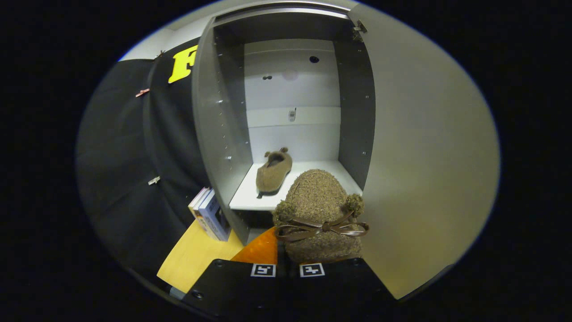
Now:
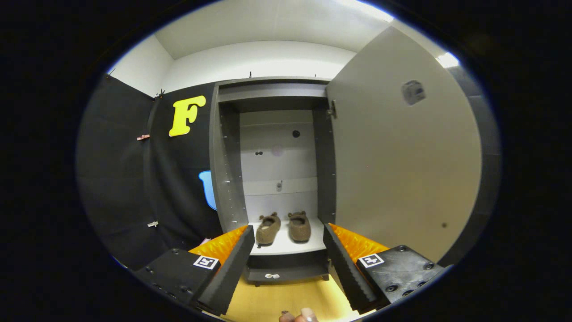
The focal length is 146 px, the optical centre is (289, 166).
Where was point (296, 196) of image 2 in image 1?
[314, 128]
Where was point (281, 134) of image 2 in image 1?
[295, 60]
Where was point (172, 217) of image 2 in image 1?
[173, 168]
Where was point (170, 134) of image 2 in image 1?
[170, 81]
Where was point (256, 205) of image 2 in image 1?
[263, 139]
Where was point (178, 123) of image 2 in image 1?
[177, 70]
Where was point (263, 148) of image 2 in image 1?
[273, 72]
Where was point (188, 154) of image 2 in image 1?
[189, 96]
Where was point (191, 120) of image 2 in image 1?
[192, 63]
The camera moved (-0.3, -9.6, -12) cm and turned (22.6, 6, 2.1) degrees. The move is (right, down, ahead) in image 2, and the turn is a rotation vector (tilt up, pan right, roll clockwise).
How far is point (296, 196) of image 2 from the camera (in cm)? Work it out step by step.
In image 1: (314, 128)
Lens distortion: too large to triangulate
Depth ≈ 67.0 cm
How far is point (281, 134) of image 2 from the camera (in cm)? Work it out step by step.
In image 1: (295, 60)
Lens distortion: too large to triangulate
Depth ≈ 64.7 cm
